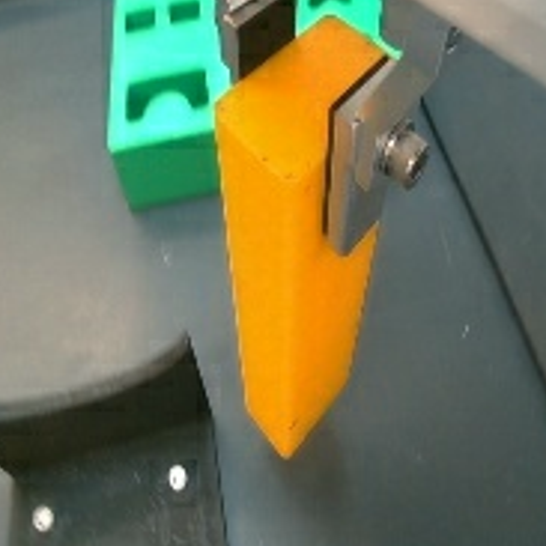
Compute the depth of point (x=505, y=37) in camera coordinates. (Unit: cm) Number only.
Answer:
6.8
In this picture, how far from the camera is point (x=270, y=168)? (Unit: cm) Number only.
Answer:
13.1
What is the distance between the camera and point (x=523, y=22)? (Unit: cm) Number only.
Answer:
6.5
In terms of depth, which comes first from the camera: point (x=126, y=28) or point (x=287, y=481)?
Answer:
point (x=287, y=481)
Does point (x=4, y=428) or point (x=368, y=222) sit farther from the camera?
Answer:
point (x=4, y=428)
Give an estimate of the distance between point (x=270, y=168) and point (x=523, y=22). (Unit: cm) Number only.
Answer:
7.6
